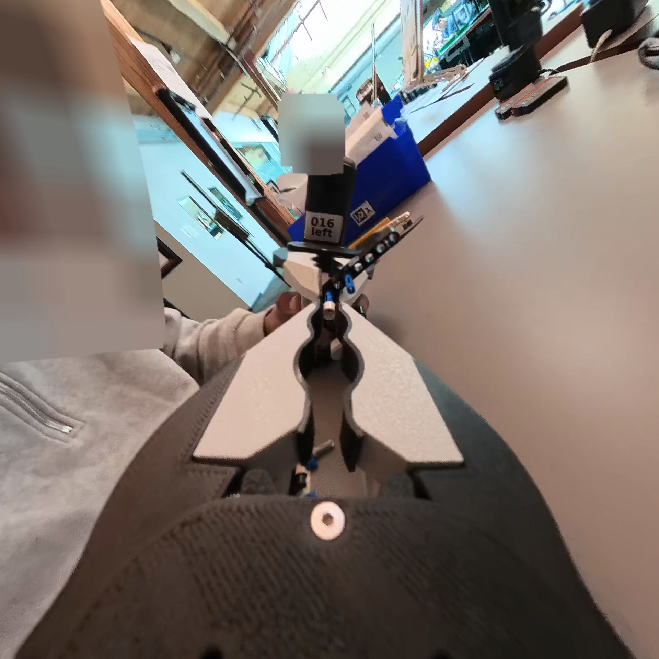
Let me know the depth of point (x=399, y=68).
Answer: ~480.6cm
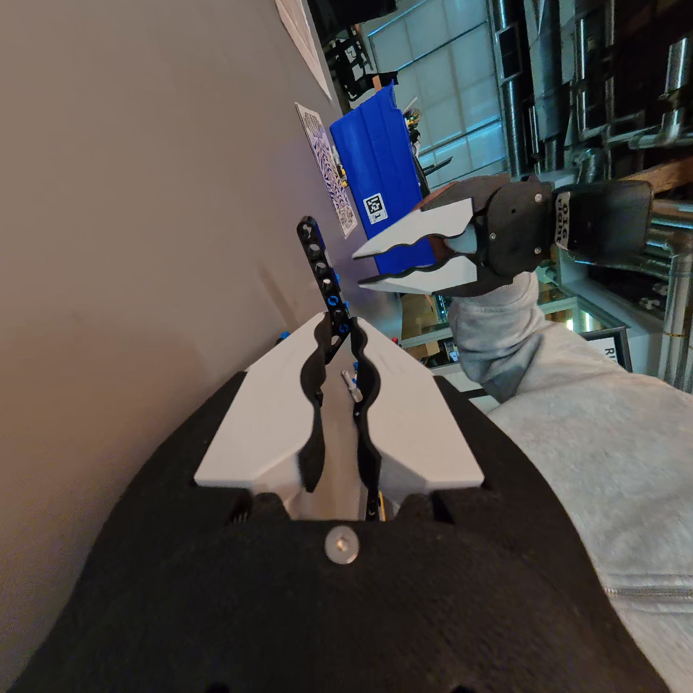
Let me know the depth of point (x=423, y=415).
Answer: ~8.0cm
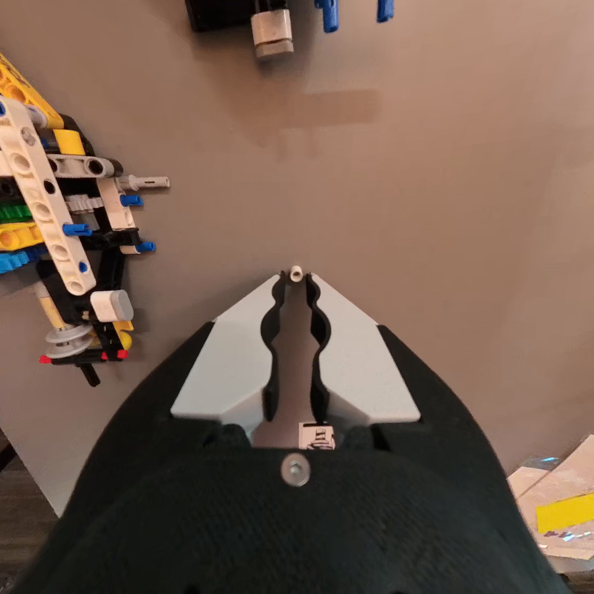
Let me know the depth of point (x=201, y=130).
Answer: ~12.0cm
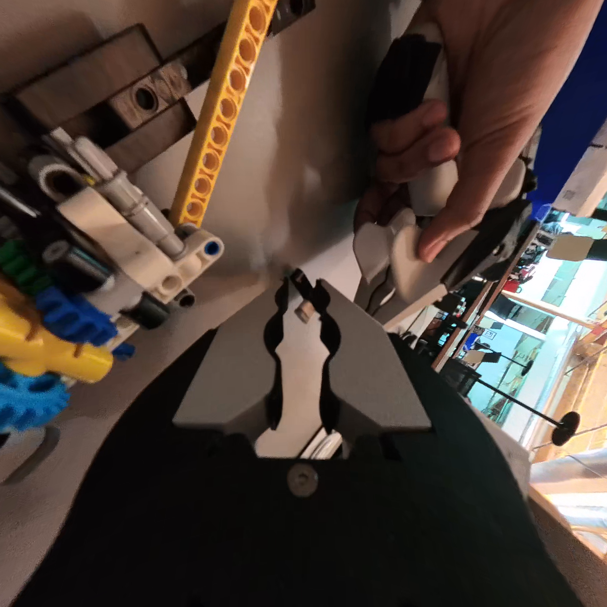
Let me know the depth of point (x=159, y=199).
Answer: ~9.8cm
